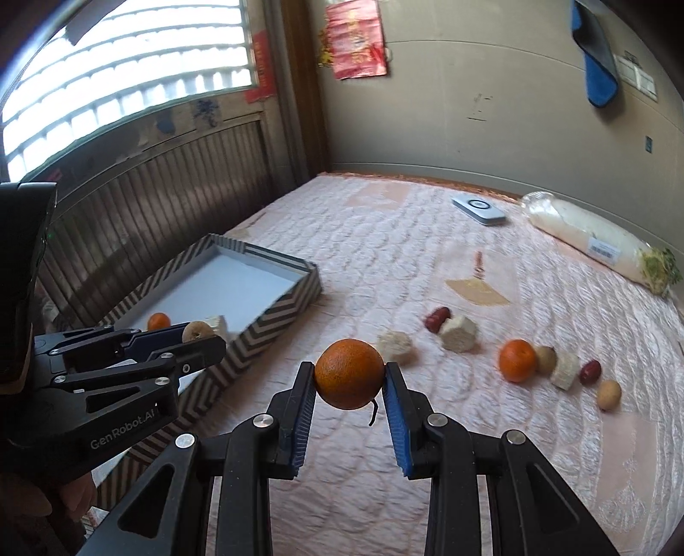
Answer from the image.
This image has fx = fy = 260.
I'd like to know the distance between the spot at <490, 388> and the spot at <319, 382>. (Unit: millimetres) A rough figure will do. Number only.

149

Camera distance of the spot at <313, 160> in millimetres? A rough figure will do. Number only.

734

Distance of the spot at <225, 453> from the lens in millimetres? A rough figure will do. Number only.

64

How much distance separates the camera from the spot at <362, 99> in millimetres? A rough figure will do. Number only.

602

